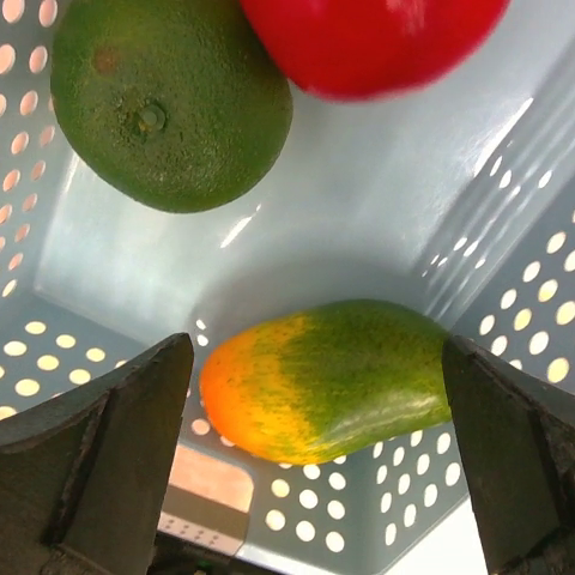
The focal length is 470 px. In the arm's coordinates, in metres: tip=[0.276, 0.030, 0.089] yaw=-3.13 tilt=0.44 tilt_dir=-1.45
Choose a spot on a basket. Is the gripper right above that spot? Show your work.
Basket: pixel (507, 200)
Where the gripper would land: (328, 262)
Offset right in the image ≈ 0.076 m
Offset up in the image ≈ 0.029 m
Image right, in the arm's axes = (cos(yaw), sin(yaw)) = (cos(-3.13), sin(-3.13)) = (-1.000, -0.012)
Image up, in the arm's axes = (-sin(yaw), cos(yaw)) = (0.012, -1.000)
Move = offset right · image right + offset up · image up = 0.076 · (-1.000, -0.012) + 0.029 · (0.012, -1.000) = (-0.076, -0.030) m
Target = tip + move = (0.276, 0.030) + (-0.076, -0.030) = (0.200, 0.000) m
Distance to move = √((-0.076)² + (-0.030)²) = 0.082 m
Lined up (within 0.02 m)? 0.082 ≥ 0.02, so no
